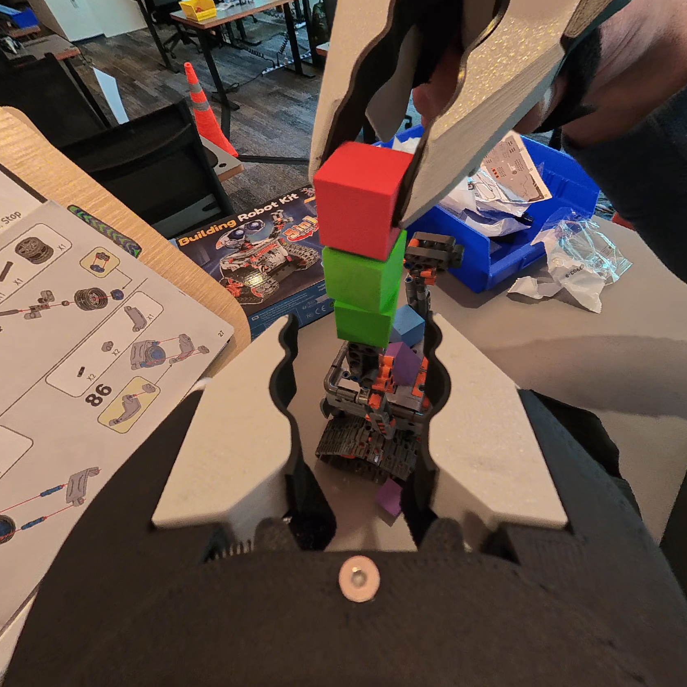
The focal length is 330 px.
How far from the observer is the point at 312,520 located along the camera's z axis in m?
0.322

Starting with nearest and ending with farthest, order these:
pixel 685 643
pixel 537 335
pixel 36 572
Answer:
pixel 685 643 < pixel 36 572 < pixel 537 335

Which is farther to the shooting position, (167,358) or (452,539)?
(167,358)

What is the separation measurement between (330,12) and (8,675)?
3.449 meters

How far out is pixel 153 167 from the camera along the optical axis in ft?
3.724

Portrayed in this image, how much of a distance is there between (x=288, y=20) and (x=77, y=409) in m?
4.968

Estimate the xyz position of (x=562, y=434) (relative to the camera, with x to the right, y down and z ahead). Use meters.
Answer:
(0.052, 0.022, 0.074)

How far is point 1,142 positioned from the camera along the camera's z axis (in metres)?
0.202

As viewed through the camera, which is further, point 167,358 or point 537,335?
point 537,335

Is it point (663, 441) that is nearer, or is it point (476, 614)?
point (476, 614)

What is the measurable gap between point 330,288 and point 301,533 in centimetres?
27.3

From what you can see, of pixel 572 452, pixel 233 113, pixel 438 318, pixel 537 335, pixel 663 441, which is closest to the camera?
pixel 572 452

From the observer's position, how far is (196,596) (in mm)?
48

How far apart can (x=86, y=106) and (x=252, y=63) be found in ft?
11.525

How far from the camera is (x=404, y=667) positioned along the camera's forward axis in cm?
4.0

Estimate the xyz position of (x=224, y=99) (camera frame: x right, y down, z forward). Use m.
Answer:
(-1.266, -2.614, 3.682)

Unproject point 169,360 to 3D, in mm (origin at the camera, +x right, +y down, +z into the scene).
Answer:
(-111, 11, 219)

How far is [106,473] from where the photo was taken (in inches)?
7.34

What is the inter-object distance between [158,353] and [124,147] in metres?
1.128

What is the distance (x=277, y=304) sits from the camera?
423 millimetres

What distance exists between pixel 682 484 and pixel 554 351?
0.171m

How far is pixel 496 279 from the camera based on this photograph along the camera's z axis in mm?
423

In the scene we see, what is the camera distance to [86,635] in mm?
48
